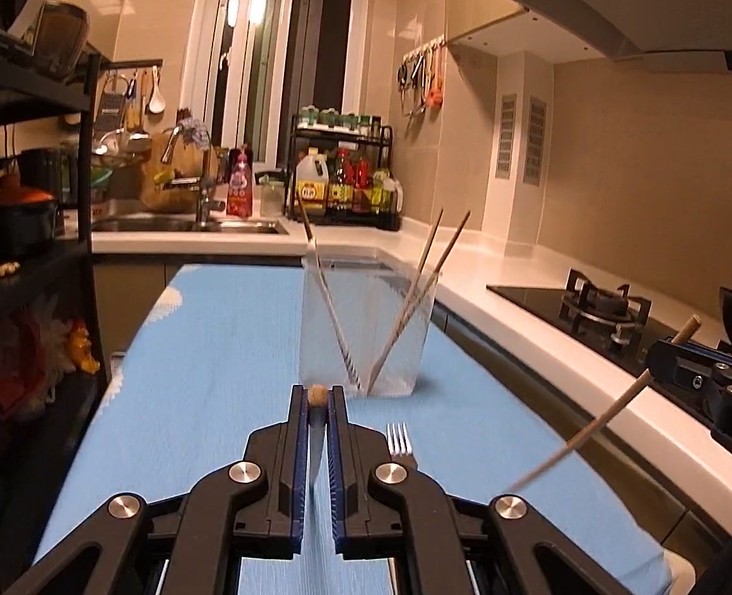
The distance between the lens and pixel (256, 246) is 98.1 cm.
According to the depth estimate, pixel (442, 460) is 34.9 cm from the camera.
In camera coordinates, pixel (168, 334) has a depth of 51.1 cm.
